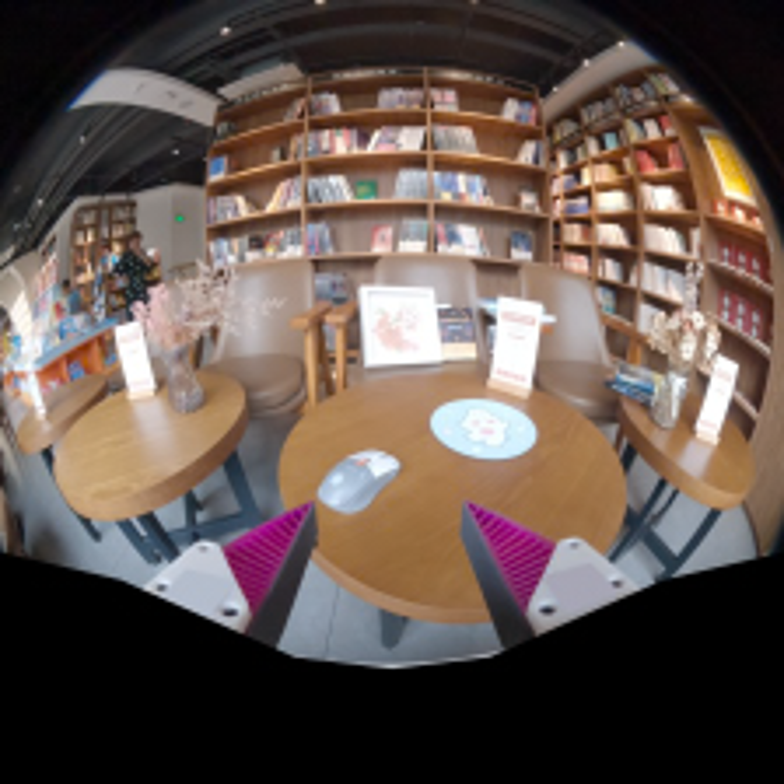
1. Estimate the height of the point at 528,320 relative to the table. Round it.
Roughly 7 inches
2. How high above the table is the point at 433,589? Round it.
Roughly 0 inches
